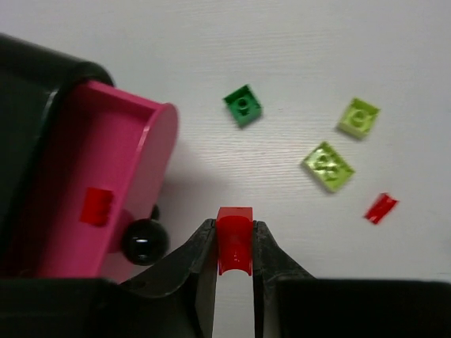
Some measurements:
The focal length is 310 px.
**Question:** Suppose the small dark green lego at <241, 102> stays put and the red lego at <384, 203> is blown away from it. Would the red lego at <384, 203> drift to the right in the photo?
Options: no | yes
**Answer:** yes

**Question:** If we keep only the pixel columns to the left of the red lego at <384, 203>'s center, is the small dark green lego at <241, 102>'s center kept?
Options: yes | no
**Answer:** yes

